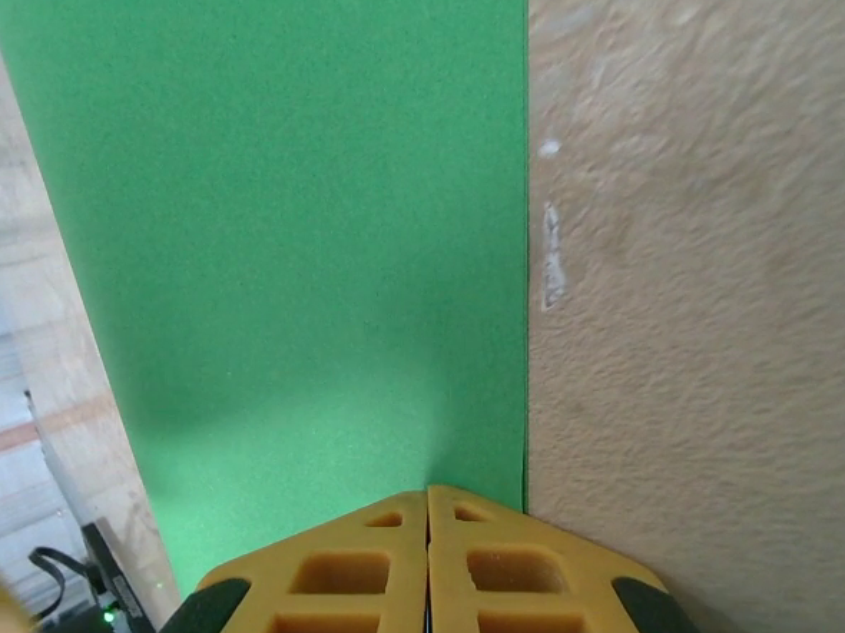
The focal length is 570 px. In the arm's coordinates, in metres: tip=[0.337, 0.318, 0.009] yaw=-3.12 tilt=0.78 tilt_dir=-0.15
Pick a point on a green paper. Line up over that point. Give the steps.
Green paper: pixel (281, 155)
Going straight down, the gripper lands at: (434, 512)
Gap right in the picture ≈ -0.026 m
Gap up in the picture ≈ 0.057 m
Picture right, in the arm's axes = (cos(yaw), sin(yaw)) = (cos(-3.12), sin(-3.12)) = (-1.000, -0.022)
Picture up, in the arm's axes = (-sin(yaw), cos(yaw)) = (0.022, -1.000)
Move = gap right × picture right + gap up × picture up = -0.026 × (-1.000, -0.022) + 0.057 × (0.022, -1.000) = (0.027, -0.056) m
New position = tip + move = (0.337, 0.318) + (0.027, -0.056) = (0.364, 0.262) m
Length of the move = √(0.027² + (-0.056)²) = 0.062 m
Already lined up (within 0.02 m)? 0.062 ≥ 0.02, so no
